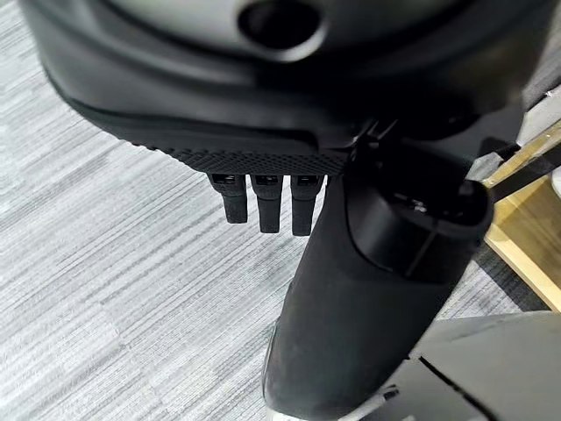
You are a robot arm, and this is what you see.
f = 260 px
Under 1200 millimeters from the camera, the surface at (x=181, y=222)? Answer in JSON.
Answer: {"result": true}
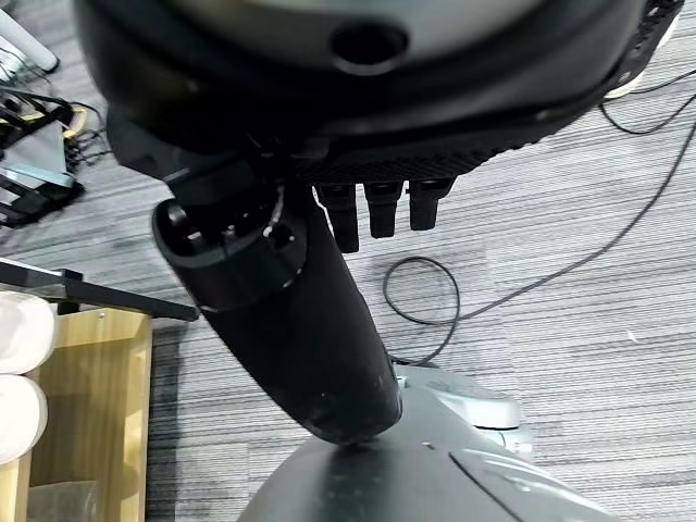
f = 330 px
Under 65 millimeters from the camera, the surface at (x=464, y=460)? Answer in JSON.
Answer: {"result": false}
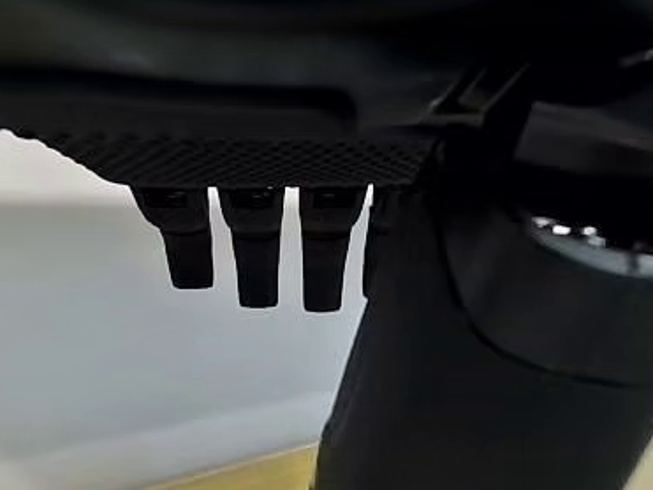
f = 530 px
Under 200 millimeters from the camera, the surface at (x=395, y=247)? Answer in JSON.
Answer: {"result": true}
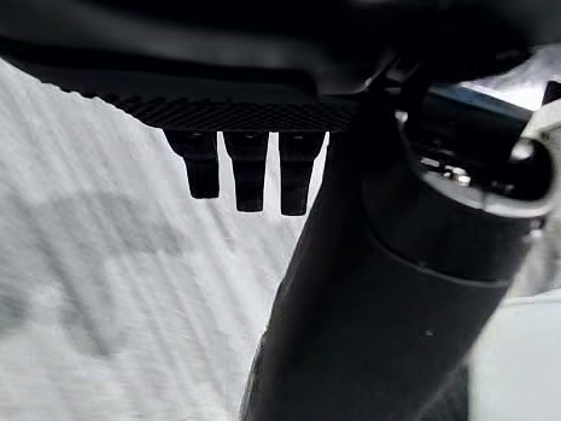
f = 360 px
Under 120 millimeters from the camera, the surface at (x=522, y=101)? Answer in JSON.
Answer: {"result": true}
